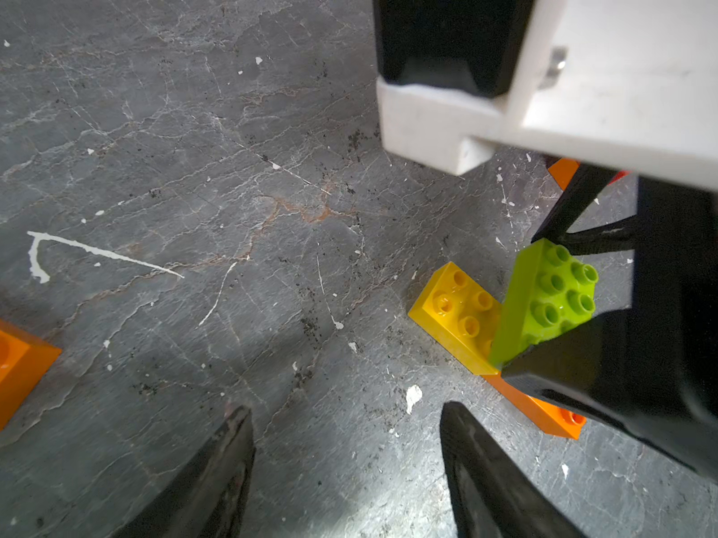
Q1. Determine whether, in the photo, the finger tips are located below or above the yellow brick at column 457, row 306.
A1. below

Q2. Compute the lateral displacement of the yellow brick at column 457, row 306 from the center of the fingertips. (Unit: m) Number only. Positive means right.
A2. +0.054

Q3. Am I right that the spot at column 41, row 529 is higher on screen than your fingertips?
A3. no

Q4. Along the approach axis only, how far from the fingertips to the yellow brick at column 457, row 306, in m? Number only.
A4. 0.064

